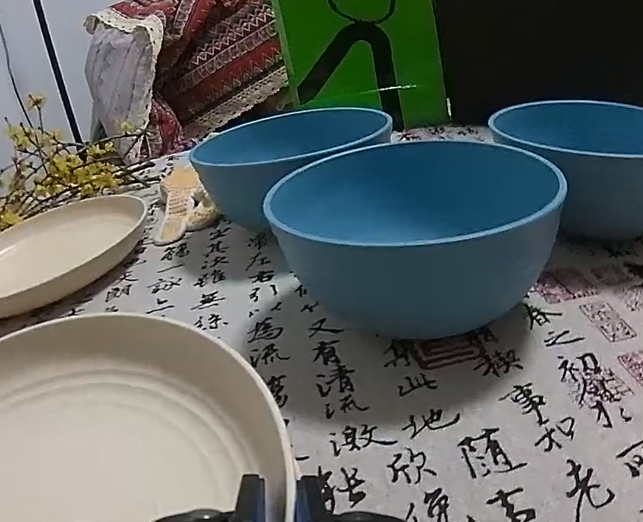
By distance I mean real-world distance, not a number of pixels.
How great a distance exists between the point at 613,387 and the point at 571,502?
2.78 inches

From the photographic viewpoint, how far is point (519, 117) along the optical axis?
412mm

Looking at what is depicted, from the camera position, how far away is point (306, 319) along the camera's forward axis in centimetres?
32.8

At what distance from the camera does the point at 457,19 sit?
2.003ft

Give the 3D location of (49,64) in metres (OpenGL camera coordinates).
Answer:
(-0.887, 0.693, -1.710)

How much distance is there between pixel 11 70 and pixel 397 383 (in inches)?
84.02

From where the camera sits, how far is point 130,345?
0.207m

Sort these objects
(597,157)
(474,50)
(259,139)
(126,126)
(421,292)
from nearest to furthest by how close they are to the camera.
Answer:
(421,292), (597,157), (259,139), (474,50), (126,126)

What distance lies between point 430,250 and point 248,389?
94 mm

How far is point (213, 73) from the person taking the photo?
3.786 ft

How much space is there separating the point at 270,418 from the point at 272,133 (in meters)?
0.375

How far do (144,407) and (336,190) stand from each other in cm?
19.4

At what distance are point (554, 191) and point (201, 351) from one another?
7.56 inches

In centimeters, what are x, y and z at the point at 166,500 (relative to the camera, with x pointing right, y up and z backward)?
(-4.9, -7.5, -16.7)

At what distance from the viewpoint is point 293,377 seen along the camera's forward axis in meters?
0.280

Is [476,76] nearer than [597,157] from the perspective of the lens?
No

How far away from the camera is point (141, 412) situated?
19.5 cm

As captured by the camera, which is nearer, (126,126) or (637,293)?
(637,293)

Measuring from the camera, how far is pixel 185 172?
60.2 cm

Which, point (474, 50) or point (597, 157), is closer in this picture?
point (597, 157)

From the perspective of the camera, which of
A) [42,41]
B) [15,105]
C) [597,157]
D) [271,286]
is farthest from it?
[15,105]

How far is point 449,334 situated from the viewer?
10.38 inches

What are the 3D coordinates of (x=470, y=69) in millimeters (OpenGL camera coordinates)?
(174, 227, -634)
